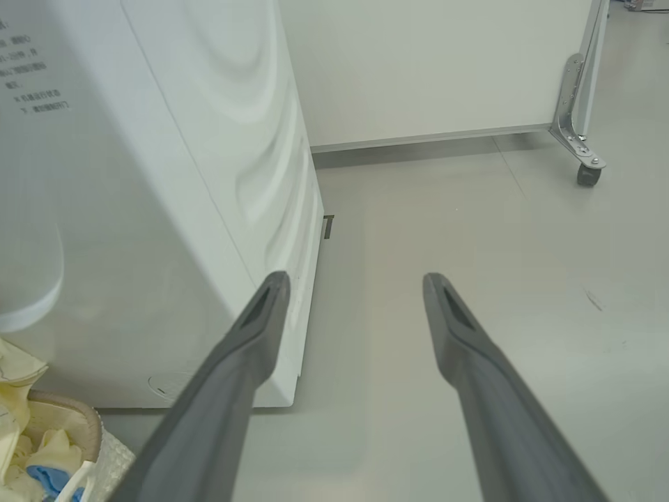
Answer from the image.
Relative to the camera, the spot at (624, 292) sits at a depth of 47.6 centimeters.
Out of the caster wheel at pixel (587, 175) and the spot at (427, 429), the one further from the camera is the caster wheel at pixel (587, 175).
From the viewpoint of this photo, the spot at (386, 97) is 69.6 centimeters away.
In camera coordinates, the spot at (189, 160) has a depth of 23.0 centimeters.
